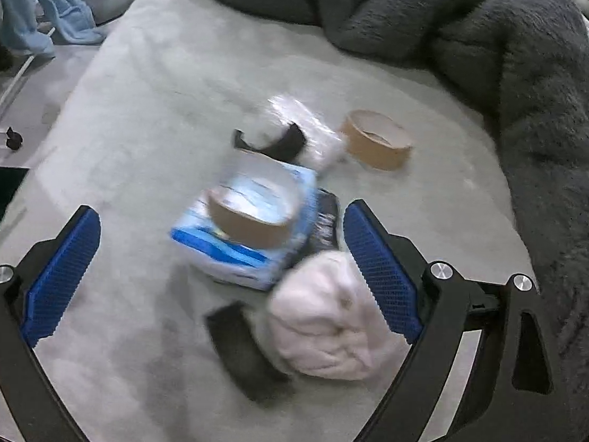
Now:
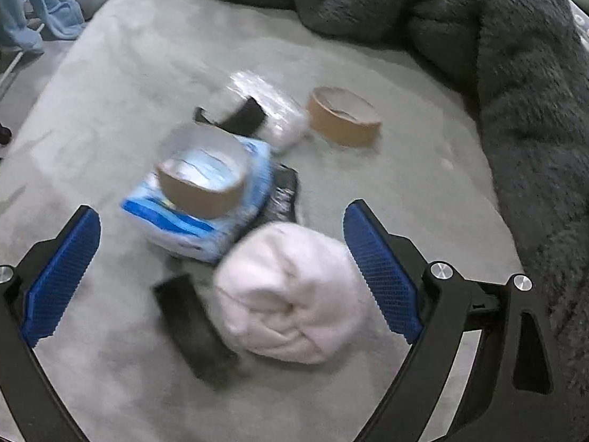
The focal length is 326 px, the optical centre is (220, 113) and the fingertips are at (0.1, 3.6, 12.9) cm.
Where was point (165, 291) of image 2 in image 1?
[216, 319]
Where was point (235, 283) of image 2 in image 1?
[290, 311]
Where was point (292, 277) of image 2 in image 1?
[345, 303]
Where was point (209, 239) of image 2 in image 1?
[264, 269]
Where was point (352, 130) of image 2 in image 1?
[385, 153]
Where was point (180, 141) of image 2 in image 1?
[226, 168]
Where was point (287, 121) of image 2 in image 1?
[326, 146]
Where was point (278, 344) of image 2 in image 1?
[328, 364]
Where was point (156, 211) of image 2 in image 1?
[208, 241]
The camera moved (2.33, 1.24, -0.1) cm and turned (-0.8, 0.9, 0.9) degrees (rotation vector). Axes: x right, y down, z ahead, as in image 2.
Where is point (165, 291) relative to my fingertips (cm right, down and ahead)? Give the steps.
Match in image 1: (216, 319)
Lens distortion: too large to triangulate
Depth by eye ≈ 13.4 cm
Right of the camera ≈ -2.6 cm
Down from the camera ≈ 8.3 cm
Offset = (right, down, depth) − fingertips = (-2.6, 8.3, 13.4) − (0.1, 3.6, 12.9) = (-2.7, 4.7, 0.5) cm
Would closing now pinch that exact spot? no
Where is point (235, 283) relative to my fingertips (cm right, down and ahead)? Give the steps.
Match in image 1: (290, 311)
Lens distortion: too large to triangulate
Depth by eye ≈ 12.1 cm
Right of the camera ≈ 0.6 cm
Down from the camera ≈ 7.0 cm
Offset = (right, down, depth) − fingertips = (0.6, 7.0, 12.1) − (0.1, 3.6, 12.9) = (0.5, 3.4, -0.8) cm
Would closing now pinch that exact spot? no
